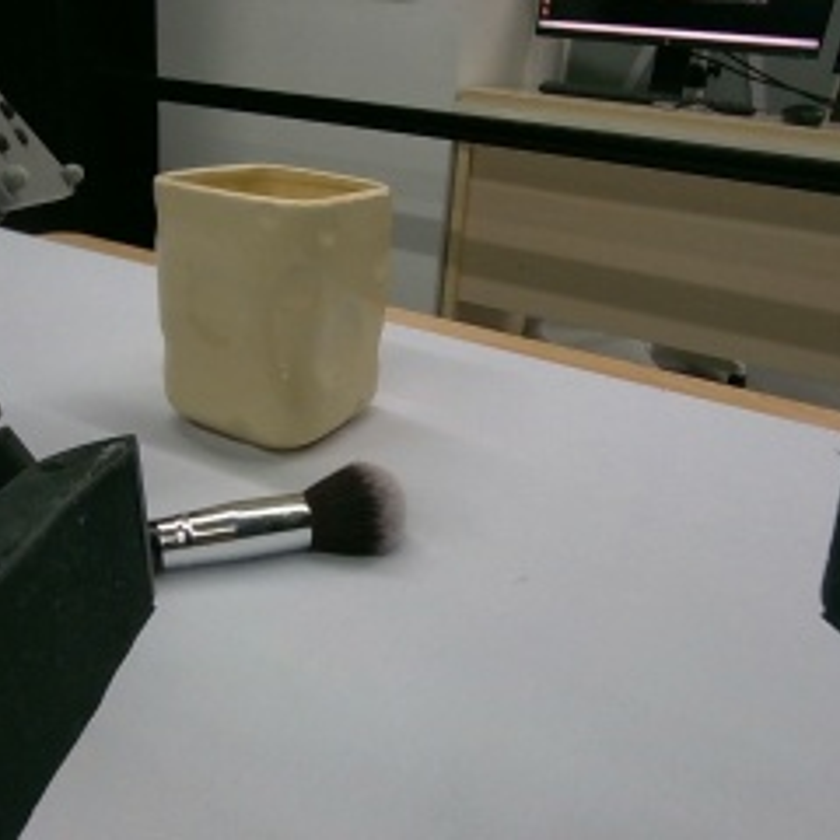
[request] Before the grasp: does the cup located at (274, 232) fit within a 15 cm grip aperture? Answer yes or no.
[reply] Yes
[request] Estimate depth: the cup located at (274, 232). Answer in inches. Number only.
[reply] 11.4
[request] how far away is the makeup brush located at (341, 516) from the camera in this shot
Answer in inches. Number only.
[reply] 10.6
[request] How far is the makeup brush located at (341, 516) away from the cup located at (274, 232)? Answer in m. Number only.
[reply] 0.111
